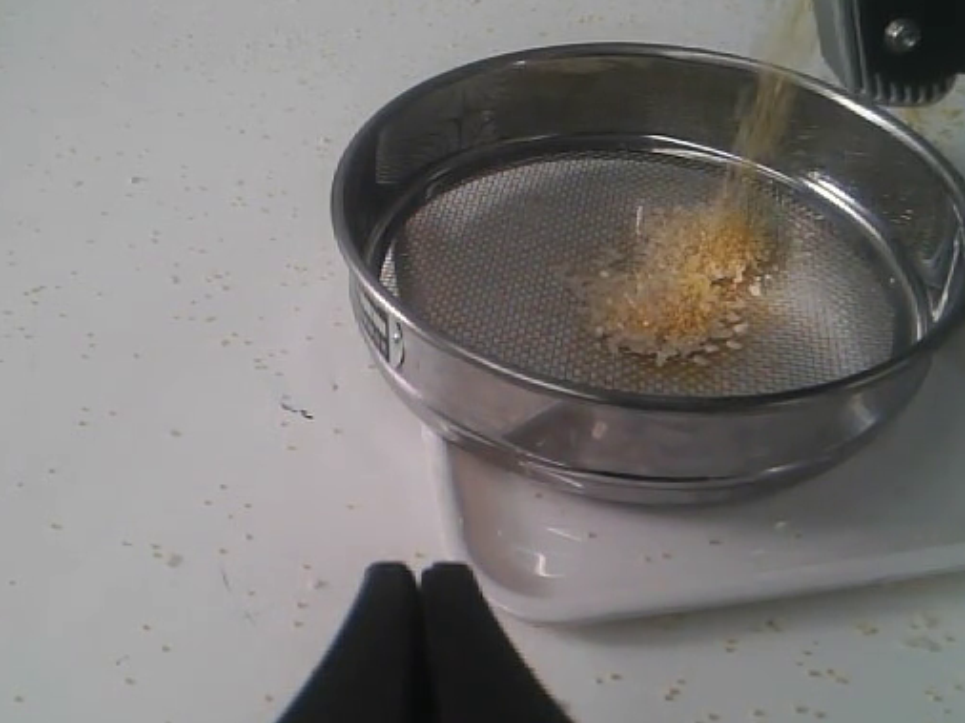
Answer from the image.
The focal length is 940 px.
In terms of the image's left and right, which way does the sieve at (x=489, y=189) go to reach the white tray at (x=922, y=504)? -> right
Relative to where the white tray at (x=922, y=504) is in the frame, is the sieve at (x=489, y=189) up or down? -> up
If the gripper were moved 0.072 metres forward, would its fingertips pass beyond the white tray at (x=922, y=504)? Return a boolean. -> false
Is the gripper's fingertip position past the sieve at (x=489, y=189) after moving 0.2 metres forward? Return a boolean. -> false
